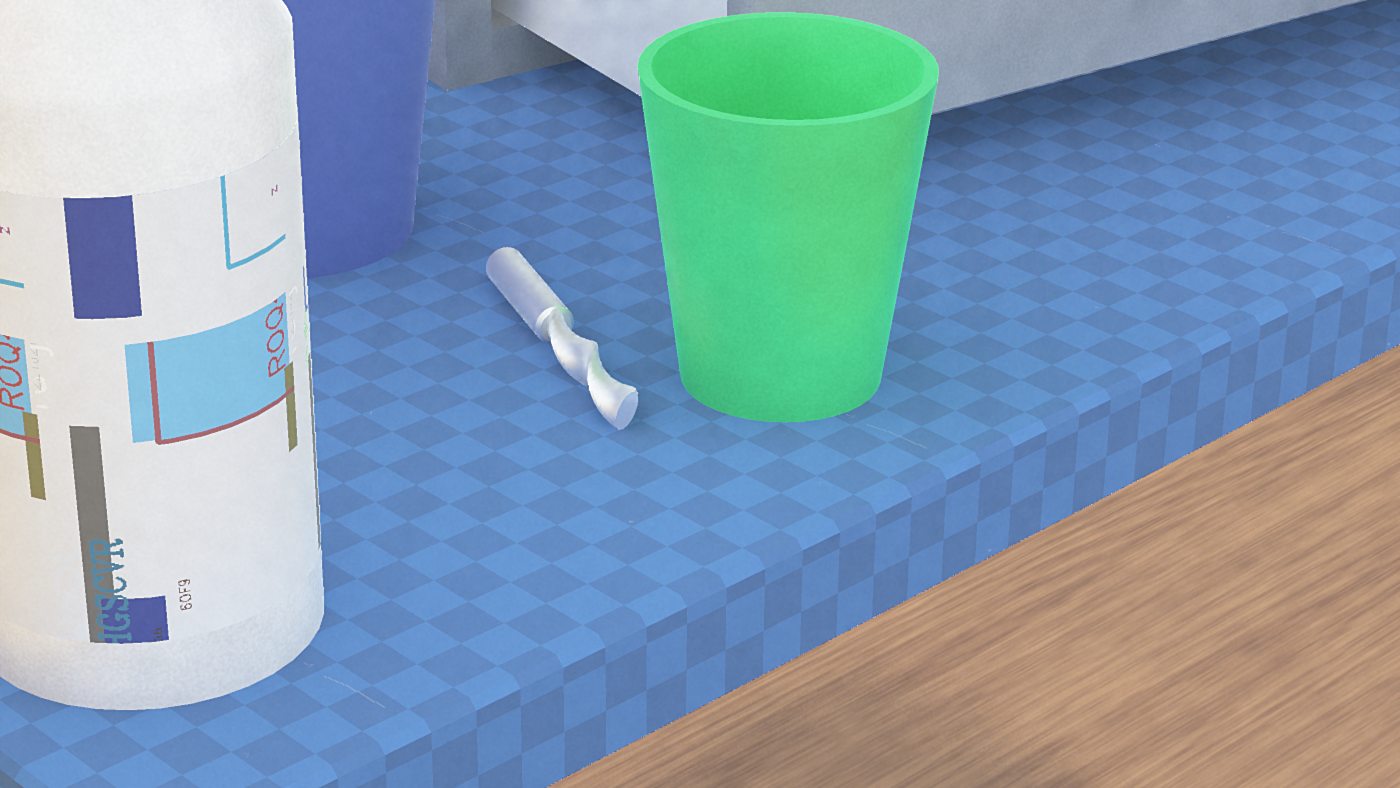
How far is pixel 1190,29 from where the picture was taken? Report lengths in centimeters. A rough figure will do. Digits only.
85
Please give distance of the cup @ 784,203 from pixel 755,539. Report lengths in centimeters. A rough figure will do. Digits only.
7
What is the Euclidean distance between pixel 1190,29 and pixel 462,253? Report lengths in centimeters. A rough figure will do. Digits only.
22
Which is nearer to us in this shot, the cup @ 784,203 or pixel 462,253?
cup @ 784,203
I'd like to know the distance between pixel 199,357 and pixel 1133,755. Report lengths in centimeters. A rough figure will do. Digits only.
122
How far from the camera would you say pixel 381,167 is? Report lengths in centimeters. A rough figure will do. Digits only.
75
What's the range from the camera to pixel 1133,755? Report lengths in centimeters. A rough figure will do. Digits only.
172
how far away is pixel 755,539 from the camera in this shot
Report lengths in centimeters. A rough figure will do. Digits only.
65
